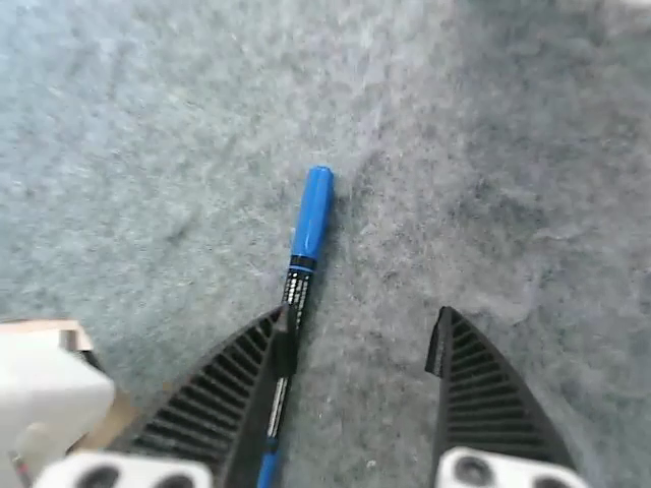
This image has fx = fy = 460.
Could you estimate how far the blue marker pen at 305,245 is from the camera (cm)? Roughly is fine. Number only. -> 19
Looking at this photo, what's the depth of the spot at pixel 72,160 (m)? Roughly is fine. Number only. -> 0.22
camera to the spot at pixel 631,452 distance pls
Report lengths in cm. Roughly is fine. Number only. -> 16
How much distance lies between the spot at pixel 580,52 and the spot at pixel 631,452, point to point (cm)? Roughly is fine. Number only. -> 16
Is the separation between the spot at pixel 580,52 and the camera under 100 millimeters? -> no
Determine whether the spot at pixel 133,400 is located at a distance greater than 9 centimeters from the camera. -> yes
